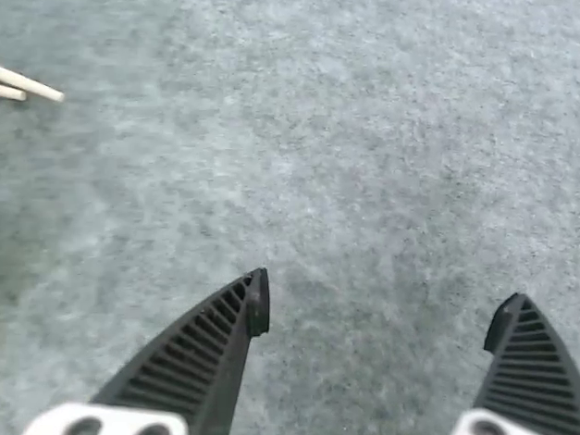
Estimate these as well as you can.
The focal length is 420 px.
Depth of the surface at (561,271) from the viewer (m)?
0.197 m

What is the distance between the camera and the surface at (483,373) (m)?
0.175 m

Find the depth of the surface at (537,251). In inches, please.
7.8 in

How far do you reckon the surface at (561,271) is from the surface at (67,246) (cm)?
21.6 cm

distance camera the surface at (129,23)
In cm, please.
20.4 cm

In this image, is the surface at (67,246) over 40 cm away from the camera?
no

